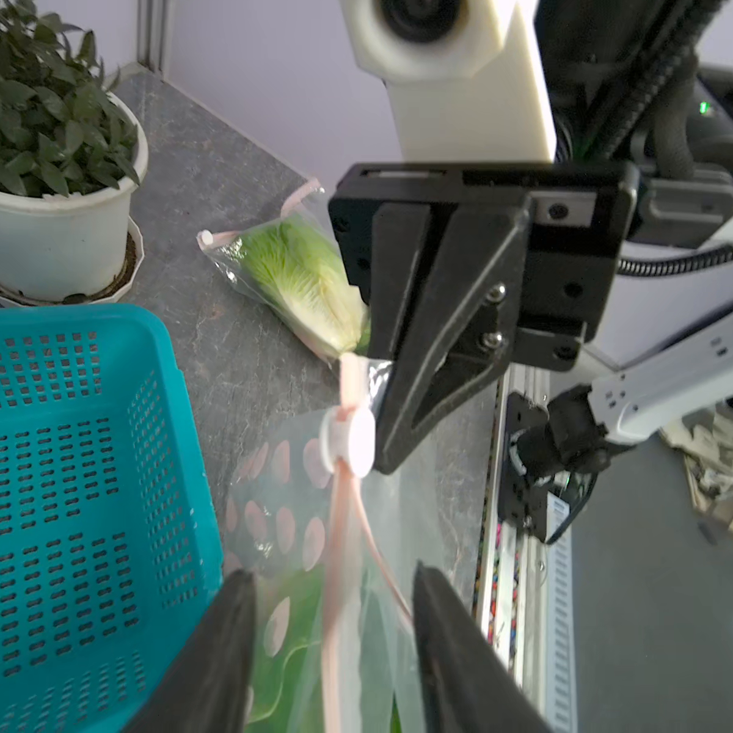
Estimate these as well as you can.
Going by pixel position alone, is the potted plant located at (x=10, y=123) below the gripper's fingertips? No.
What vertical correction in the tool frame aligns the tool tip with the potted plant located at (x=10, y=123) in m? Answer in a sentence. In the gripper's frame, the potted plant sits relative to its pointing line, up or down, at 0.097 m up.
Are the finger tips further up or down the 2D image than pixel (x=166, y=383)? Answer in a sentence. The finger tips are further down in the 2D image.
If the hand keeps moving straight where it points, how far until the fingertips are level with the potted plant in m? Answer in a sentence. The fingertips would draw even with the potted plant after a forward move of 0.267 m.
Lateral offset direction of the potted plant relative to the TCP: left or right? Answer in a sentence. Relative to the end effector, the potted plant falls on the left.
